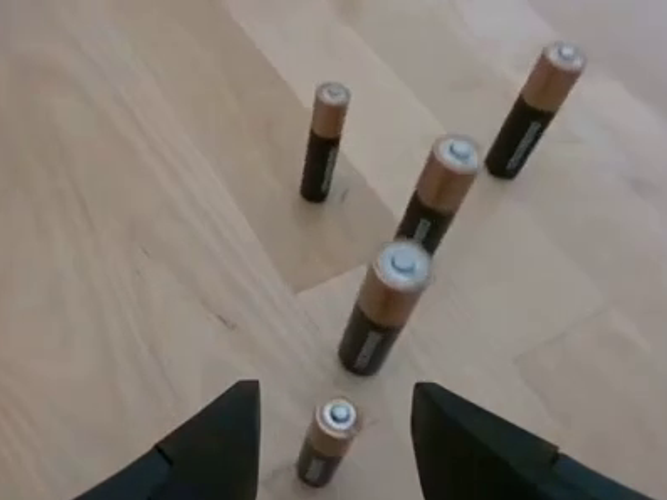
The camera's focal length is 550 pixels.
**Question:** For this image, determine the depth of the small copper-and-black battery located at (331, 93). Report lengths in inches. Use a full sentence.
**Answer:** The small copper-and-black battery located at (331, 93) has a depth from the camera of 5.9in.

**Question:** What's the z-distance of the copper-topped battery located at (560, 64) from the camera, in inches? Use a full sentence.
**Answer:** Measured from the camera, the copper-topped battery located at (560, 64) is 6.4in away.

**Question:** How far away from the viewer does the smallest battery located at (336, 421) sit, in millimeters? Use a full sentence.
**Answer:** In camera coordinates, the smallest battery located at (336, 421) has a depth of 105mm.

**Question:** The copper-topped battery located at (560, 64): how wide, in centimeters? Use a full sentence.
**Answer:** The copper-topped battery located at (560, 64) is roughly 1.3cm across.

